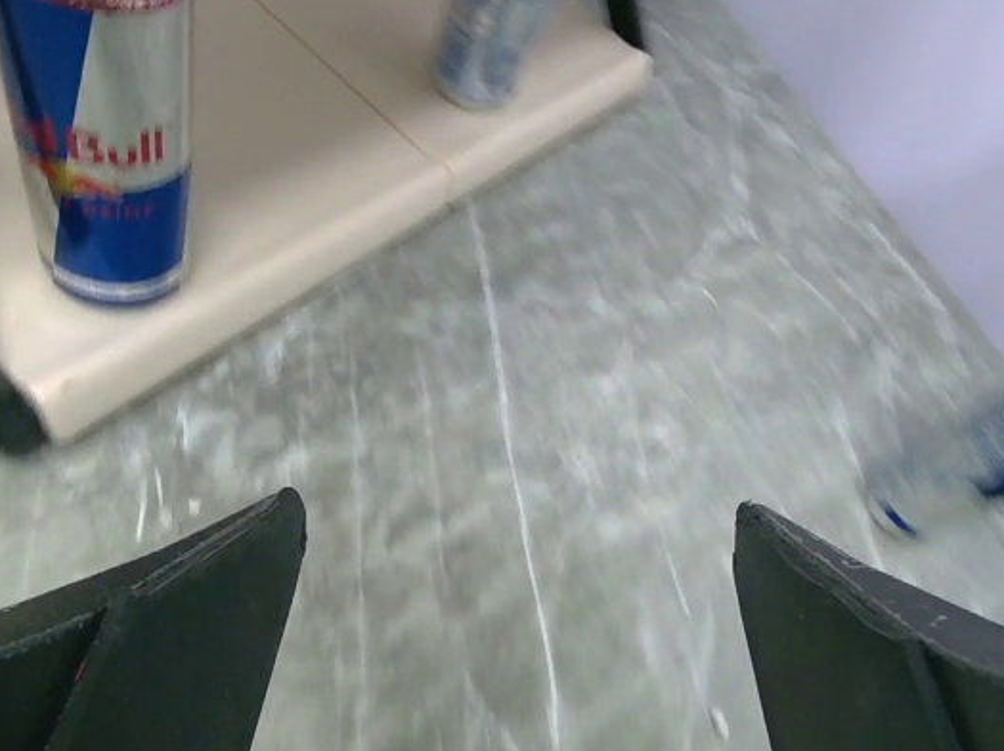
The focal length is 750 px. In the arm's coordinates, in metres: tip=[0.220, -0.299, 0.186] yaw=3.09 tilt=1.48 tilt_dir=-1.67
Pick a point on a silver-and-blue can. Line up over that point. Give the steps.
Silver-and-blue can: at (500, 0)
Going straight down, the gripper lands at: (340, 704)
Error right in the image: about 0.006 m
Error up in the image: about 0.329 m
Image right, in the arm's axes = (cos(yaw), sin(yaw)) = (cos(3.09), sin(3.09)) = (-0.999, 0.052)
Image up, in the arm's axes = (-sin(yaw), cos(yaw)) = (-0.052, -0.999)
Move = error right * image right + error up * image up = 0.006 * (-0.999, 0.052) + 0.329 * (-0.052, -0.999) = (-0.023, -0.328) m
Target = tip + move = (0.220, -0.299) + (-0.023, -0.328) = (0.197, -0.627) m
Length of the move = sqrt((-0.023)^2 + (-0.328)^2) = 0.329 m
Lined up before the move (within 0.02 m)? 0.329 >= 0.02, so no
